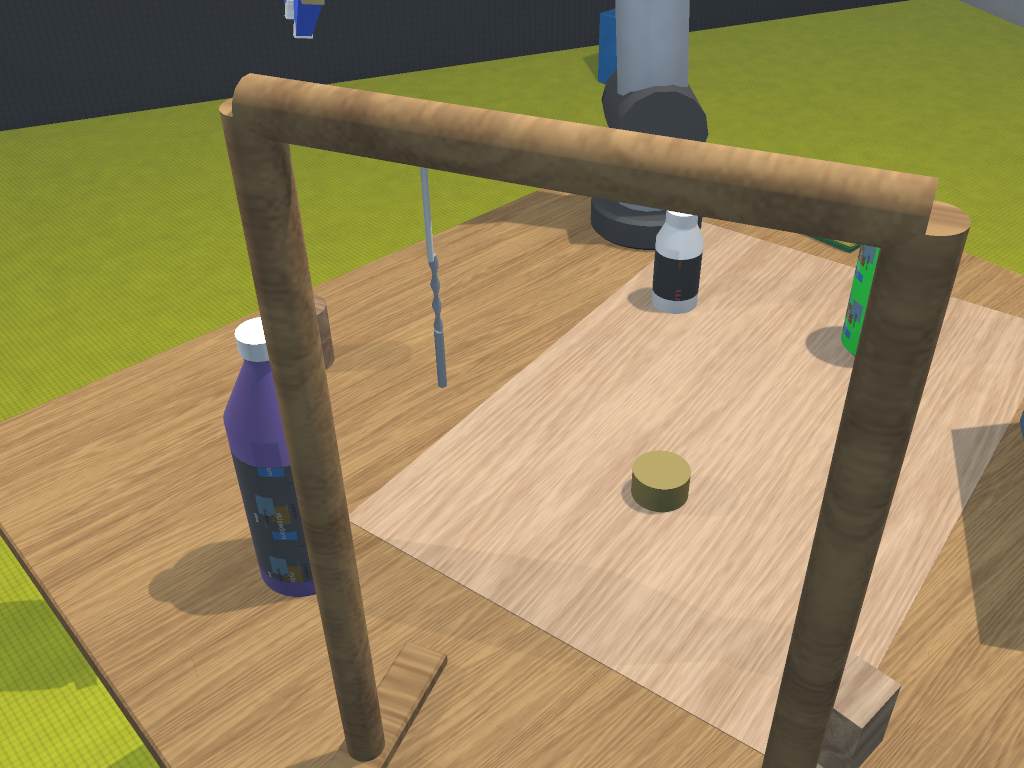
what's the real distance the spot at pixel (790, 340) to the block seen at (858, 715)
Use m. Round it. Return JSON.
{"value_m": 0.46}
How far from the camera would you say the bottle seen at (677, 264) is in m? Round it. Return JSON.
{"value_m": 0.97}
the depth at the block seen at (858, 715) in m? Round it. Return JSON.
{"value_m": 0.58}
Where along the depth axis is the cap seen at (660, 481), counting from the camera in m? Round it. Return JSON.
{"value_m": 0.78}
